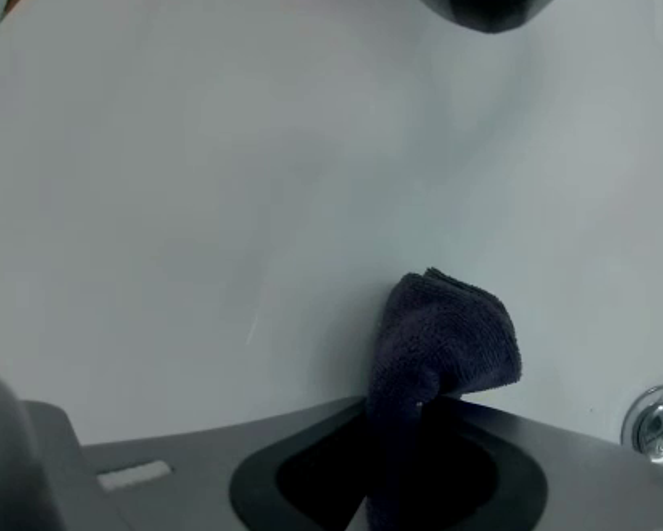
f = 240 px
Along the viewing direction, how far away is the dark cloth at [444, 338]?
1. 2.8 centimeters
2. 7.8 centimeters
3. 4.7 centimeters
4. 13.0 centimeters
2. 7.8 centimeters

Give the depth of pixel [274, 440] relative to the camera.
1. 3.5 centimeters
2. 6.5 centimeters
2. 6.5 centimeters

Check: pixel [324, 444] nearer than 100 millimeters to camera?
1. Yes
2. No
1. Yes

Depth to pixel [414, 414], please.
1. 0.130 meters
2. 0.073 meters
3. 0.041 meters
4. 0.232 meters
2. 0.073 meters

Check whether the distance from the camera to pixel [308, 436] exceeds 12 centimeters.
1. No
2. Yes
1. No

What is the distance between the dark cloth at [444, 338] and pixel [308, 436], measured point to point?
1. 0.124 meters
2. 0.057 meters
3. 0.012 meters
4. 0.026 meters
2. 0.057 meters

